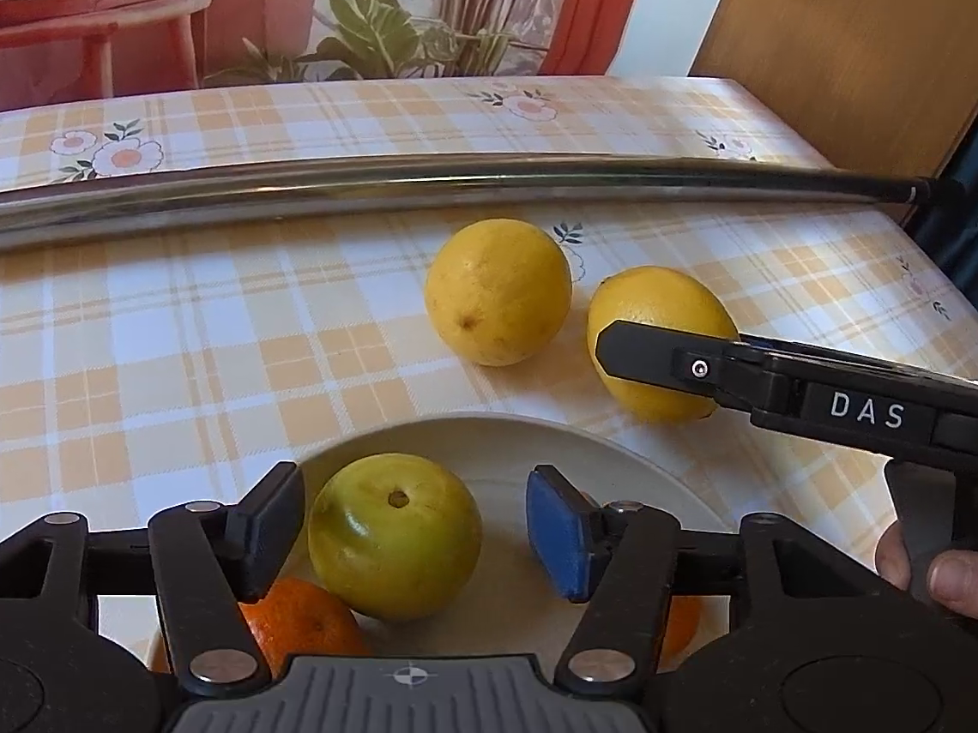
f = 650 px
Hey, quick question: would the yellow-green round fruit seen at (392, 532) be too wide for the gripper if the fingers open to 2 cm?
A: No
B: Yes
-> B: Yes
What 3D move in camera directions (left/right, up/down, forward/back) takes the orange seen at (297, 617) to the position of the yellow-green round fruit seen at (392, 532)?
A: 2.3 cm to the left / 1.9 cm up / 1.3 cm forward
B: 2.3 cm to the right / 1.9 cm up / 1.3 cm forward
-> B: 2.3 cm to the right / 1.9 cm up / 1.3 cm forward
